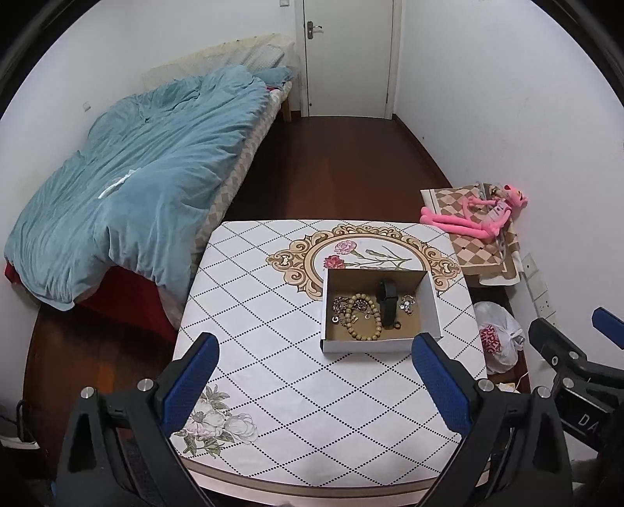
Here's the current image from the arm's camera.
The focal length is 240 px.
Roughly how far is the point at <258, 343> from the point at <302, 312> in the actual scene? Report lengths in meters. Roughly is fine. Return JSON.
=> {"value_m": 0.09}
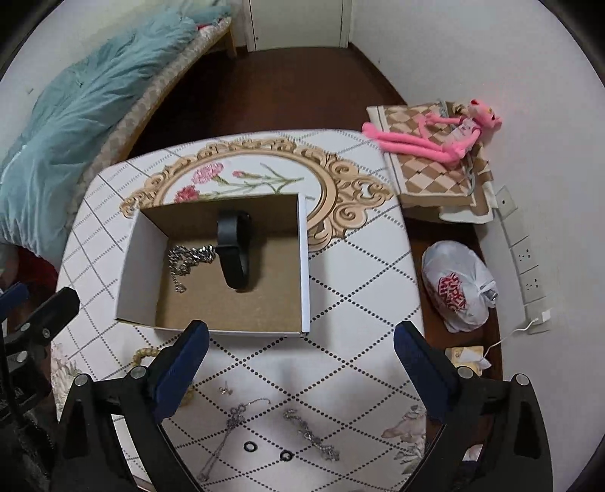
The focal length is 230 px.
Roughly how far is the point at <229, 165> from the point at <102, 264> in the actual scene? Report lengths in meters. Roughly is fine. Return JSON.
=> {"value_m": 0.25}
